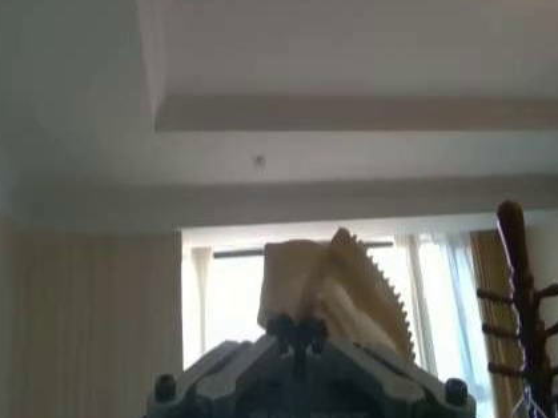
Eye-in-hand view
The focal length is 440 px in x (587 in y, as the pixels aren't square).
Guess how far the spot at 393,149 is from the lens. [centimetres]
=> 328.3 cm.
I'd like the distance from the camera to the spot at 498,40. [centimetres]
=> 243.3 cm.
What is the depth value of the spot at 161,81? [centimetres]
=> 238.2 cm.
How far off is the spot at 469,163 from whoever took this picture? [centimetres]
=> 369.6 cm.
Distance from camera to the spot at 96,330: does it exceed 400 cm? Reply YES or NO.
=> NO.
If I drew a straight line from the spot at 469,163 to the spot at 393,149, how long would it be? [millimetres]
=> 863 mm.
